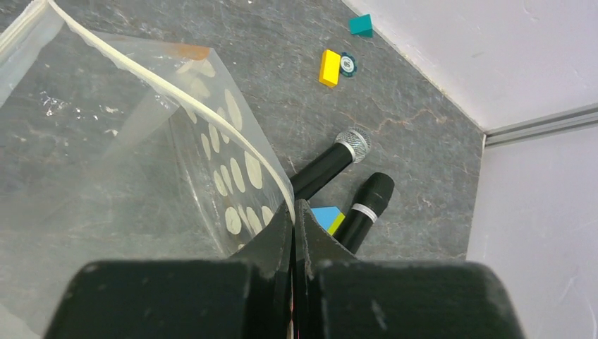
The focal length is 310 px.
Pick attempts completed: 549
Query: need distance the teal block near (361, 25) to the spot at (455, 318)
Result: 53.2 cm
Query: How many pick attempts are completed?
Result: 549 pick attempts
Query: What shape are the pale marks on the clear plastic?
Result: They are rounded ovals.
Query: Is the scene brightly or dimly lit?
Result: Fairly brightly lit
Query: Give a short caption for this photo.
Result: Gripper above microphones and clear plastic
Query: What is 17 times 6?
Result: 102
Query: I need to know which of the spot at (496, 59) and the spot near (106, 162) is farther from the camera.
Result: The spot at (496, 59) is further.
